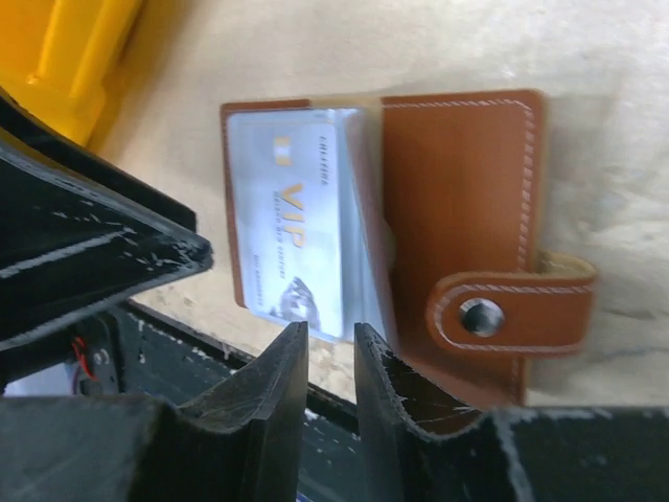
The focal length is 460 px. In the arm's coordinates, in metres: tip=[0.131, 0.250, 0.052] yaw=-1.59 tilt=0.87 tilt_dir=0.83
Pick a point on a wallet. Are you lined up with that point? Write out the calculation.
Wallet: at (490, 295)
Spot straight below the gripper: (385, 309)
Offset right in the picture ≈ 0.046 m
Offset up in the picture ≈ 0.022 m
Picture right, in the arm's axes = (cos(yaw), sin(yaw)) = (cos(-1.59), sin(-1.59)) = (-0.019, -1.000)
Picture up, in the arm's axes = (-sin(yaw), cos(yaw)) = (1.000, -0.019)
Move = offset right × picture right + offset up × picture up = 0.046 × (-0.019, -1.000) + 0.022 × (1.000, -0.019) = (0.021, -0.046) m
New position = tip + move = (0.131, 0.250) + (0.021, -0.046) = (0.152, 0.204) m
Distance to move = √(0.021² + (-0.046)²) = 0.051 m
Lined up (within 0.02 m)? 0.051 ≥ 0.02, so no
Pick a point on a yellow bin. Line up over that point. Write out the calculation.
Yellow bin: at (66, 33)
Spot straight below the gripper: (385, 309)
Offset right in the picture ≈ -0.162 m
Offset up in the picture ≈ 0.110 m
Picture right, in the arm's axes = (cos(yaw), sin(yaw)) = (cos(-1.59), sin(-1.59)) = (-0.019, -1.000)
Picture up, in the arm's axes = (-sin(yaw), cos(yaw)) = (1.000, -0.019)
Move = offset right × picture right + offset up × picture up = -0.162 × (-0.019, -1.000) + 0.110 × (1.000, -0.019) = (0.113, 0.160) m
New position = tip + move = (0.131, 0.250) + (0.113, 0.160) = (0.244, 0.410) m
Distance to move = √(0.113² + 0.160²) = 0.196 m
Lined up before moving (within 0.02 m)? 0.196 ≥ 0.02, so no
